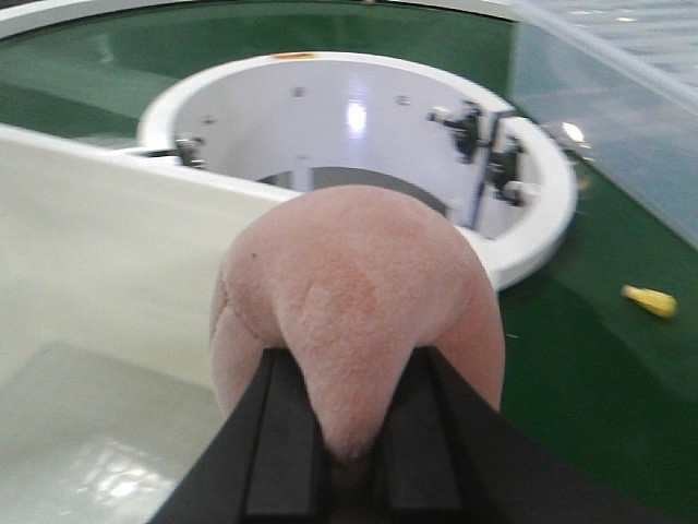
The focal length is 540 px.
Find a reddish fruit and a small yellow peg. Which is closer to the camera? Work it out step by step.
Reddish fruit: pixel (360, 295), depth: about 9.9 cm
Small yellow peg: pixel (651, 302), depth: about 58.1 cm
Comparison: 9.9 < 58.1
Answer: reddish fruit
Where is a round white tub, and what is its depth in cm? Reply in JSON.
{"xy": [539, 218], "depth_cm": 64.6}
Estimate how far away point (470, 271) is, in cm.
11.8
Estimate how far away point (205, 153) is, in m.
0.911
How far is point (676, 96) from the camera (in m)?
0.640
